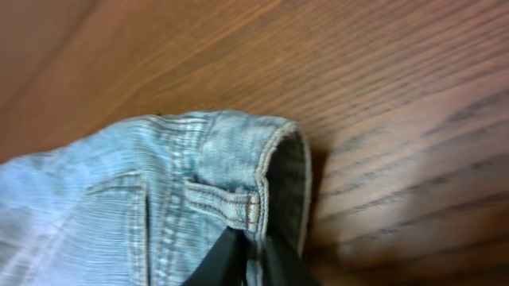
Determine how far the end effector tips are from the denim @ (x=176, y=193). Reply in plain English.
6.1 centimeters from the fingertips.
